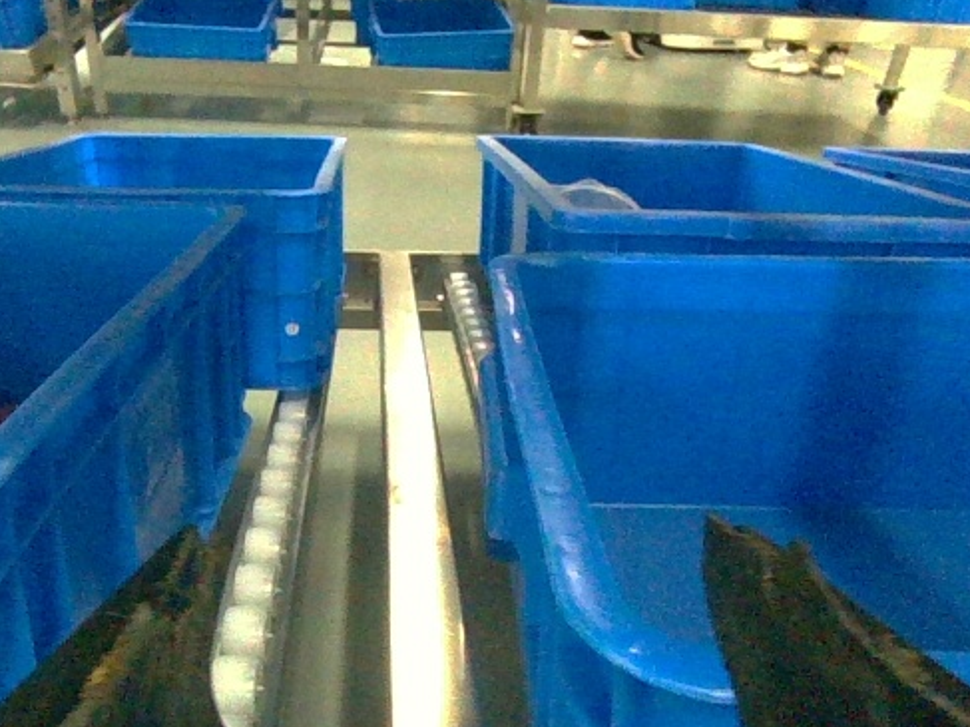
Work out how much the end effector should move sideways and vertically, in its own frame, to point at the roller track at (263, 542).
8.7 cm left and 25.4 cm down
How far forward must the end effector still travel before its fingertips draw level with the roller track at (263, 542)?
about 28.4 cm
